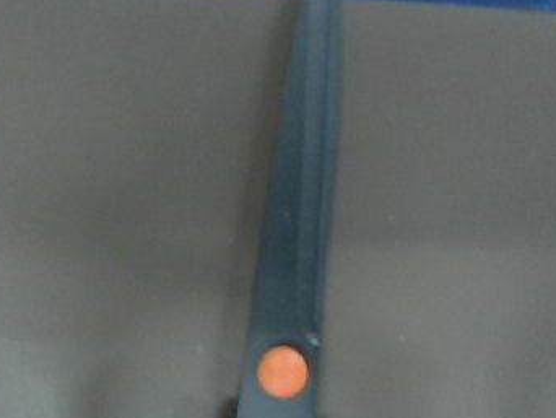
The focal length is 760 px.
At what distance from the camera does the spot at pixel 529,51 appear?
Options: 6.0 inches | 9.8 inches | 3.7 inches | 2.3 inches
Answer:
6.0 inches
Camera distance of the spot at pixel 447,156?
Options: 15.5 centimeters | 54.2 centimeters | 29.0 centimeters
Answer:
15.5 centimeters
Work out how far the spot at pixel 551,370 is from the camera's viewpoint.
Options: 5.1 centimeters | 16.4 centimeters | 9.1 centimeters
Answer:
16.4 centimeters
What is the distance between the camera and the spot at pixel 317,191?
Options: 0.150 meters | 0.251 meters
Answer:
0.150 meters
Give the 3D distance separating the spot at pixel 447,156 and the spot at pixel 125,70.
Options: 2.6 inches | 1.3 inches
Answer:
2.6 inches
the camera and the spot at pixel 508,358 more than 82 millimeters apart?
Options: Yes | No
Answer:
Yes
